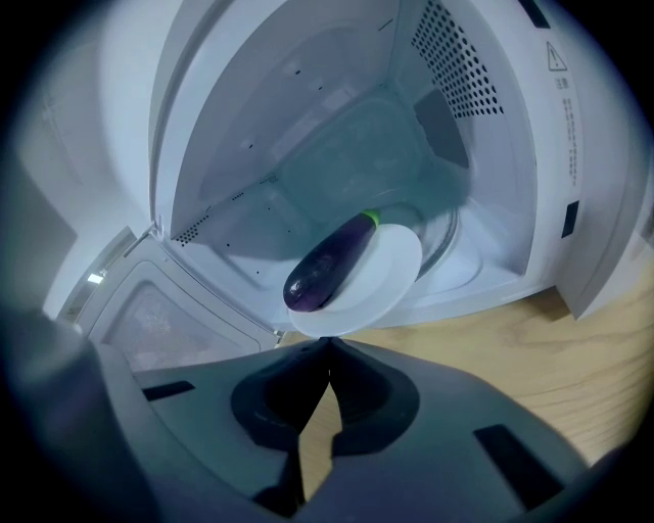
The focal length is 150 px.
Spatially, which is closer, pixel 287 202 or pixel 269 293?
pixel 269 293

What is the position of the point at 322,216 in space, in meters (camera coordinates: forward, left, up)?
(0.350, 0.017, 0.103)

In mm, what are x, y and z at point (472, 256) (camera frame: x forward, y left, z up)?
(99, -116, 3)

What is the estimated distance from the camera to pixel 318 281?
5.33 inches

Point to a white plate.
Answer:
[393, 275]

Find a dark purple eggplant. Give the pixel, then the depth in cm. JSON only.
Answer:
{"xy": [327, 263], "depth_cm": 13.8}

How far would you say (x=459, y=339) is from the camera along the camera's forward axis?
10.4 cm

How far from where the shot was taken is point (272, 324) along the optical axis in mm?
221

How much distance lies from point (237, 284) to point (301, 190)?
0.748ft

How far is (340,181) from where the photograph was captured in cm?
28.3

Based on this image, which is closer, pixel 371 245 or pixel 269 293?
pixel 371 245

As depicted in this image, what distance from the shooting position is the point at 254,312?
0.678 ft

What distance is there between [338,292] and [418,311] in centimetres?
7.4

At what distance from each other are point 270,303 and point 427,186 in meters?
0.30

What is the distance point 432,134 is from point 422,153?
8.8cm

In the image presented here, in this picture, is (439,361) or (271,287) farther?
(271,287)

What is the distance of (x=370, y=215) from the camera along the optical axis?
0.558 feet

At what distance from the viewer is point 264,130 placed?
149 millimetres

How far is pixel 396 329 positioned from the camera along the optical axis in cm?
15.2
